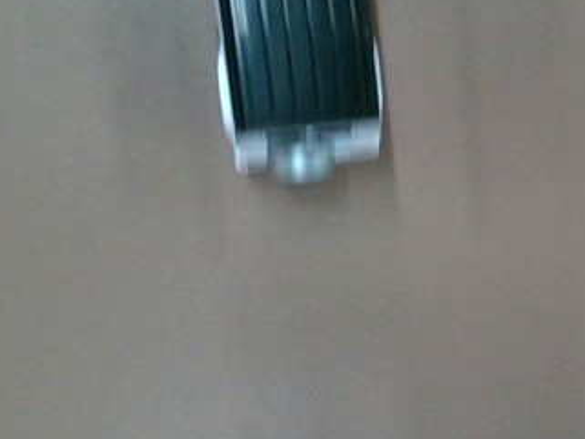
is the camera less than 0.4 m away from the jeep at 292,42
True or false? true
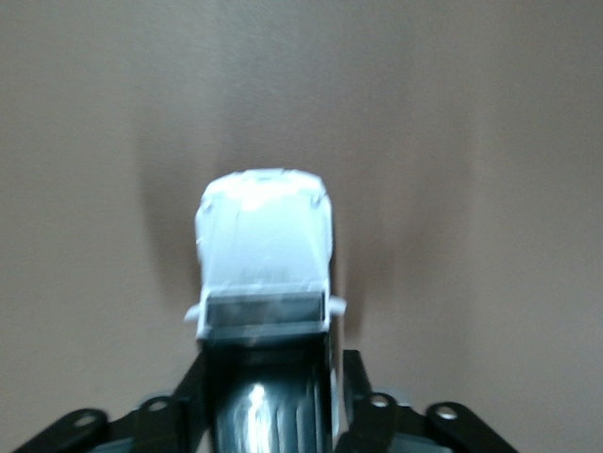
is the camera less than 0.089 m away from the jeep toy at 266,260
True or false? false
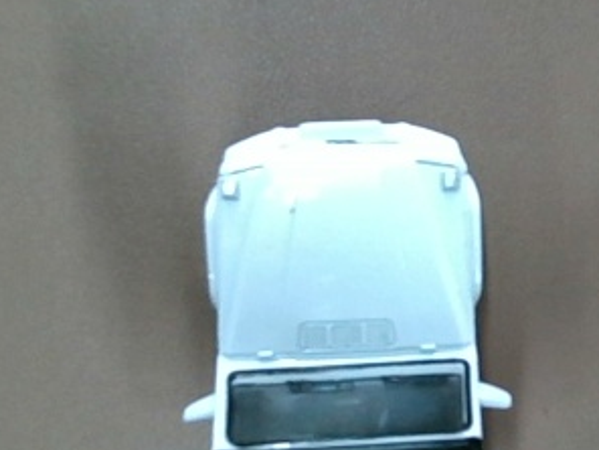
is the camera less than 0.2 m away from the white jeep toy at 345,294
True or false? true
